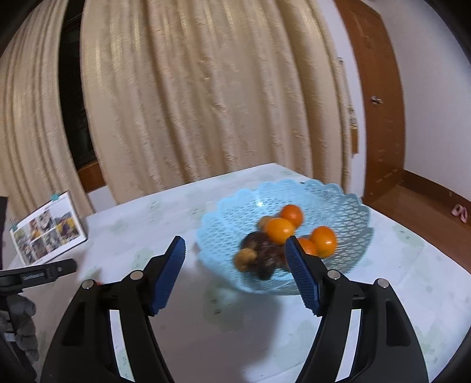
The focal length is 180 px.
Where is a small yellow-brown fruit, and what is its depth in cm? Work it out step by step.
Pixel: (246, 257)
Edge pixels: (236, 268), (254, 250)
Apparent size = sqrt((254 - 236)^2 + (268 - 250)^2) = 25 px
Actual size ≈ 2.9 cm
Distance from the camera = focal length * actual size / apparent size = 180 * 2.9 / 25 = 20.9 cm
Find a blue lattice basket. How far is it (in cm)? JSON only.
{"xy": [323, 204], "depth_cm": 26.0}
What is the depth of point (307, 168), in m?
0.828
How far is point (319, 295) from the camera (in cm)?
6.3
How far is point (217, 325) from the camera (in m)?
0.150
